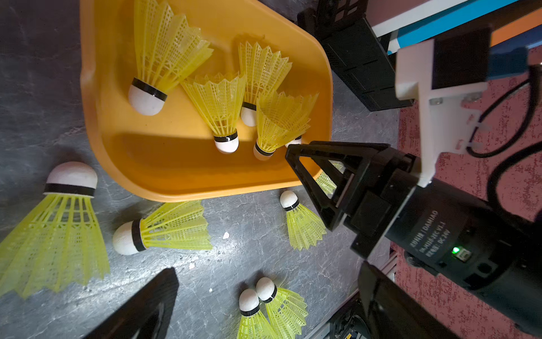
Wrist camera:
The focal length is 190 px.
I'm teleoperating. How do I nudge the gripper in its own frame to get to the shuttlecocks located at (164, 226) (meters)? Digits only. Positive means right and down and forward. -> -0.091, 0.029, 0.064
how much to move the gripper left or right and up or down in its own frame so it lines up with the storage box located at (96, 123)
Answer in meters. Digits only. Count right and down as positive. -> -0.100, -0.060
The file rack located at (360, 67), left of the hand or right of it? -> right
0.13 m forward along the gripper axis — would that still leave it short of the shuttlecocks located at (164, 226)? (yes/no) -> no
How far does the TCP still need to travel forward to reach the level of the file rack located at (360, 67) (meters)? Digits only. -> 0.313
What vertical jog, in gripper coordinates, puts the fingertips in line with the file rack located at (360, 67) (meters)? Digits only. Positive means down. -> -0.085
